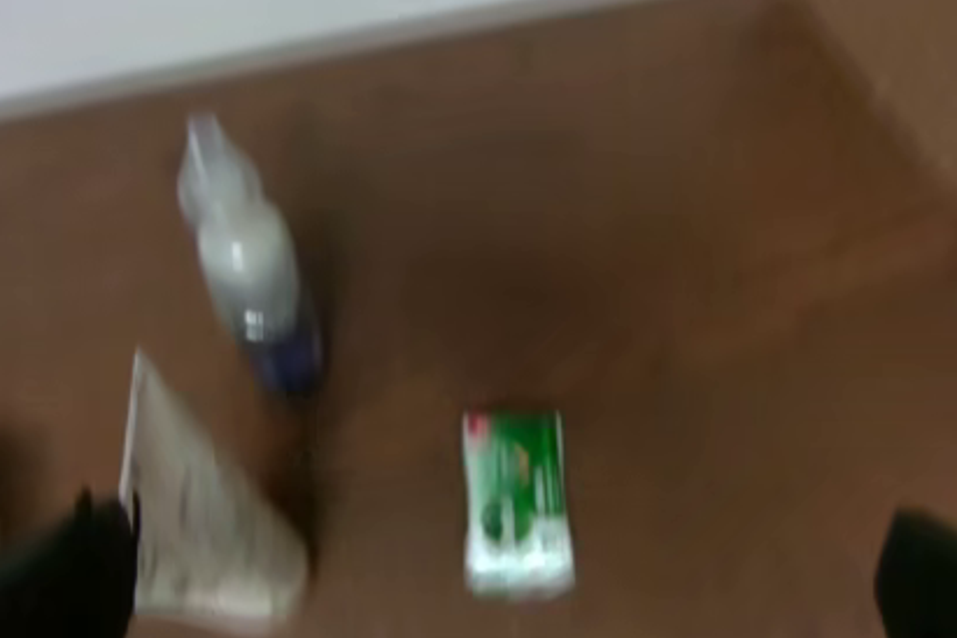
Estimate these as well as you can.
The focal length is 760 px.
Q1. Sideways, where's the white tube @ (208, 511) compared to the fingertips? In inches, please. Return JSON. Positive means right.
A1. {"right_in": -4.3}

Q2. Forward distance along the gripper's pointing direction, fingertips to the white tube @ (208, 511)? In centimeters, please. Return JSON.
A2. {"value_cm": 14.3}

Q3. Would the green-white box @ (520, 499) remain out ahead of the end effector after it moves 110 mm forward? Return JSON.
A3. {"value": true}

